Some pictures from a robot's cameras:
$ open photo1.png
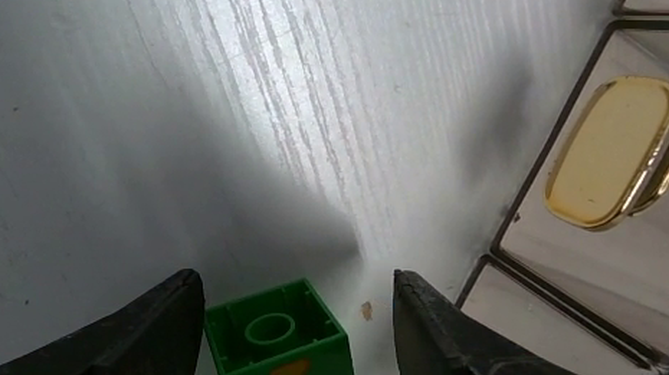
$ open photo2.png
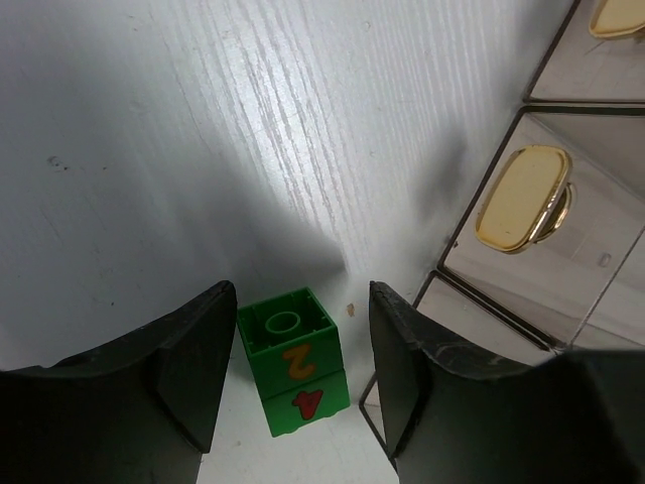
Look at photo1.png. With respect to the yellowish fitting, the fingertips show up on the left side of the frame.
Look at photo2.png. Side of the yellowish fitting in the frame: right.
